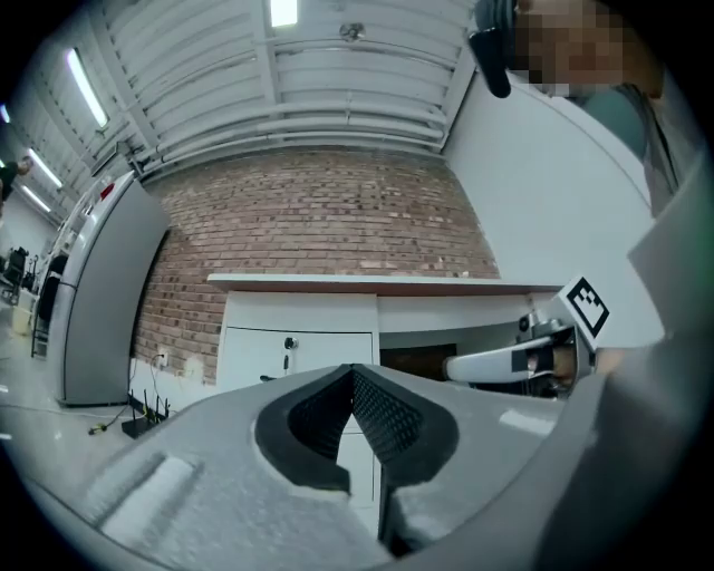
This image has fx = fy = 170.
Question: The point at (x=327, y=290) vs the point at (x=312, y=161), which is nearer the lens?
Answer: point at (x=327, y=290)

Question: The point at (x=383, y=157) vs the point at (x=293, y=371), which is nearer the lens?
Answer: point at (x=293, y=371)

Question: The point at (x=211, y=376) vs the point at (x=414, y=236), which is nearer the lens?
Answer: point at (x=211, y=376)

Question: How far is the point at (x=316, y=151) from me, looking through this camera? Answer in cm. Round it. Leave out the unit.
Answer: 147

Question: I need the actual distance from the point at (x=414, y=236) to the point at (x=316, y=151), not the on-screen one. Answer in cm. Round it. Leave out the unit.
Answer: 135

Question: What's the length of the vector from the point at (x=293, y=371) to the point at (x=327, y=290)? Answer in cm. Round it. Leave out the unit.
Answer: 17

